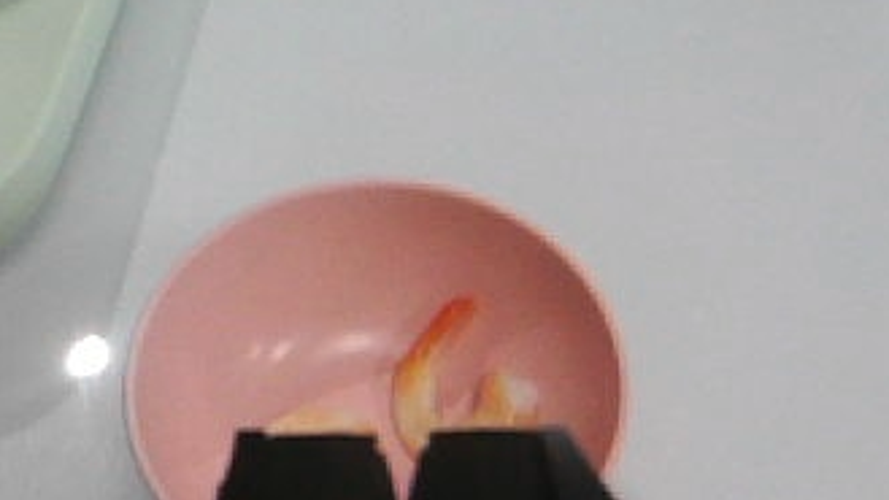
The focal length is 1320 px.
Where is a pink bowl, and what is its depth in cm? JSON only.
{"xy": [293, 312], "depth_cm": 39.3}
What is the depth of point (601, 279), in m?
0.432
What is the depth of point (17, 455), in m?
0.392
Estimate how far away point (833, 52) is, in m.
0.503
